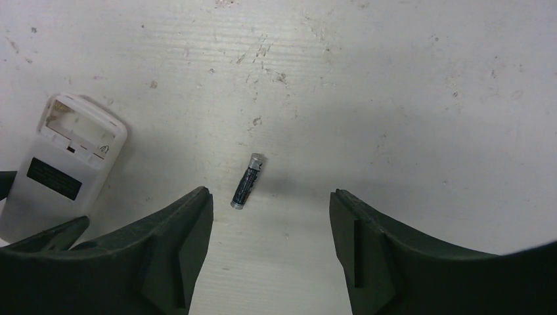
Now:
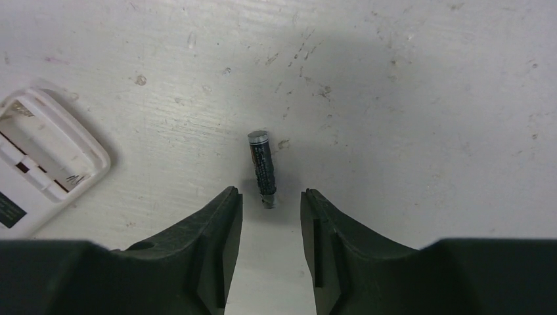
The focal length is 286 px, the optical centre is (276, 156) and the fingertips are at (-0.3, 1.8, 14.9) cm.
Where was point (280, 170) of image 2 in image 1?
[257, 142]
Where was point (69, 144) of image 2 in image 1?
[97, 122]
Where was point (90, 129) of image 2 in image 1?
[118, 122]
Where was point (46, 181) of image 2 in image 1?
[88, 155]
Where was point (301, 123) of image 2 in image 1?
[267, 103]
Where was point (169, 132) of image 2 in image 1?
[174, 120]
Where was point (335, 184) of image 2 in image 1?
[302, 150]
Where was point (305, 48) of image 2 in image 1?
[262, 48]
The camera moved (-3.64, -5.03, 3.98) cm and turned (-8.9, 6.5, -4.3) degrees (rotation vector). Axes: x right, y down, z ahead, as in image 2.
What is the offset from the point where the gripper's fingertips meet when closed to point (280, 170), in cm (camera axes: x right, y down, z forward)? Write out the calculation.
In image 1: (257, 142)
Lens distortion: small
Corrected for the turn = (257, 142) rotated by (8.9, -6.5, 4.3) degrees = (226, 94)
Parallax in y = 94 − 170 = -76 px
Pixels from centre = 94 − 156 = -62 px
Depth = (focal length × move down − pixels from centre × move ahead) / parallax = (286 × (-5.03) − (-62) × 3.98) / (-76) = (-1438.58 − (-246.76)) / (-76) = -1191.82 / (-76) = 15.7 cm
Right of the camera = (x − centre x) × depth / focal length = (280 − 276) × 15.7 / 286 = 0.2 cm
Down from the camera = (y − centre y) × depth / focal length = (170 − 156) × 15.7 / 286 = 0.8 cm
From the fingertips = (right, down, depth) − fingertips = (0.2, 0.8, 15.7) − (-0.3, 1.8, 14.9) = (0.5, -1.0, 0.8) cm
Between the fingers? maybe
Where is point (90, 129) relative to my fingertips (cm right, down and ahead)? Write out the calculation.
In image 1: (118, 122)
Lens distortion: small
Corrected for the turn = (118, 122) rotated by (8.9, -6.5, 4.3) degrees = (71, 57)
Parallax in y = 57 − 129 = -72 px
Pixels from centre = 57 − 156 = -99 px
Depth = (focal length × move down − pixels from centre × move ahead) / parallax = (286 × (-5.03) − (-99) × 3.98) / (-72) = (-1438.58 − (-394.02)) / (-72) = -1044.56 / (-72) = 14.5 cm
Right of the camera = (x − centre x) × depth / focal length = (90 − 276) × 14.5 / 286 = -9.4 cm
Down from the camera = (y − centre y) × depth / focal length = (129 − 156) × 14.5 / 286 = -1.4 cm
From the fingertips = (right, down, depth) − fingertips = (-9.4, -1.4, 14.5) − (-0.3, 1.8, 14.9) = (-9.1, -3.2, -0.4) cm
Between the fingers? no
